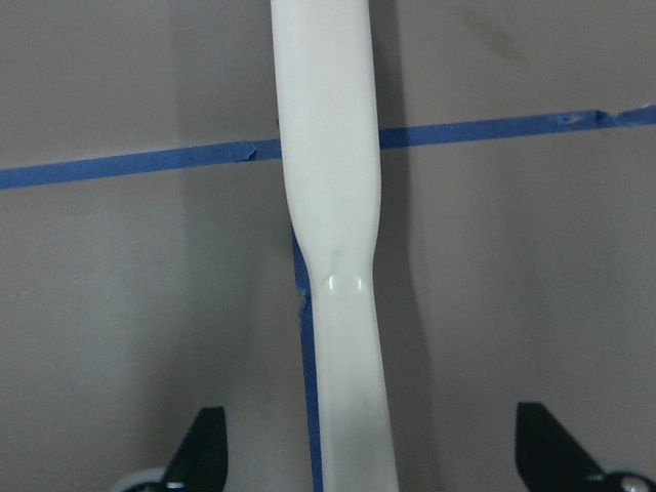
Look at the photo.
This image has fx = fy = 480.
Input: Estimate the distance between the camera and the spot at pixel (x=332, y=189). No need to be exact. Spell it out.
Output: seven inches
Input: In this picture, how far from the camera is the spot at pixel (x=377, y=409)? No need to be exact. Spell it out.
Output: seven inches
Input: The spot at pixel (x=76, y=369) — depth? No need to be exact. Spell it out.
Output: nine inches
